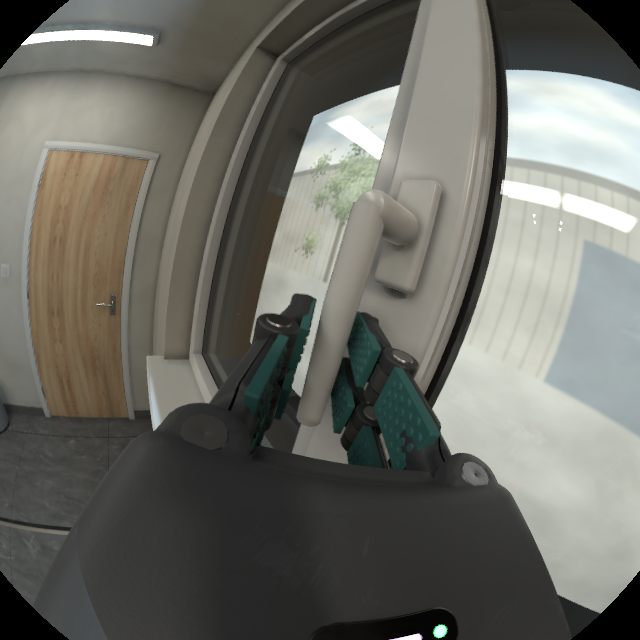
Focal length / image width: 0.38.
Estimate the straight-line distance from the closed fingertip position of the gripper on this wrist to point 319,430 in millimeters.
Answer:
94

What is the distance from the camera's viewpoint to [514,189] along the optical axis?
1218 millimetres

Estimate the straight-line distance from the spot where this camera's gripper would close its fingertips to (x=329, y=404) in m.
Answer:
0.071

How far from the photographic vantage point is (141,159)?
102.9 cm

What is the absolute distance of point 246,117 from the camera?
1.743 feet

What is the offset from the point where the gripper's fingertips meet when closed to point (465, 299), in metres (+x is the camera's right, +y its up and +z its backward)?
(0.094, 0.033, -0.014)

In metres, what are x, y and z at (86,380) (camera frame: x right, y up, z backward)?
(-1.781, -0.461, -1.222)

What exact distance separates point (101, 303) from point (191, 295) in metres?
1.161

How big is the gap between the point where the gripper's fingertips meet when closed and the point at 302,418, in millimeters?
38

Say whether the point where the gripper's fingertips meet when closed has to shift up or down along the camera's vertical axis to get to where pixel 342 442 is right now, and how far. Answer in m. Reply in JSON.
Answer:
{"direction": "down", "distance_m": 0.038}

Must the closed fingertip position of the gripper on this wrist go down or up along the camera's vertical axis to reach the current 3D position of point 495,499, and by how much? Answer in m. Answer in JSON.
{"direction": "down", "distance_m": 0.016}

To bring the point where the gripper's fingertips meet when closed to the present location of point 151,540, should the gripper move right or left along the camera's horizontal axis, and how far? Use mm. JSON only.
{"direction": "left", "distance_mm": 20}

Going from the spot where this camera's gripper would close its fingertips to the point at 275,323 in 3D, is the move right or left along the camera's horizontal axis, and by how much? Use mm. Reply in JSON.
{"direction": "left", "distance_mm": 17}

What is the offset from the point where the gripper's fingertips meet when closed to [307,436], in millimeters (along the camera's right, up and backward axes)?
(-15, -102, -108)

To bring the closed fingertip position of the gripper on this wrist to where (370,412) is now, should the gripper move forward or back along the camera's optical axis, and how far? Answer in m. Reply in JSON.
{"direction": "back", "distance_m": 0.027}

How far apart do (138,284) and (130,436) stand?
1191mm

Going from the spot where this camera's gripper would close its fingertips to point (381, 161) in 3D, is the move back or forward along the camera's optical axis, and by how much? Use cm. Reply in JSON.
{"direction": "forward", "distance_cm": 5.2}

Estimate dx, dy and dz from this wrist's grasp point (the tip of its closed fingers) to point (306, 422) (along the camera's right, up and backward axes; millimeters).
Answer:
(-9, -38, -2)

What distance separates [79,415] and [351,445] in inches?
94.76

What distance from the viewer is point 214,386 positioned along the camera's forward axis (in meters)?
0.557
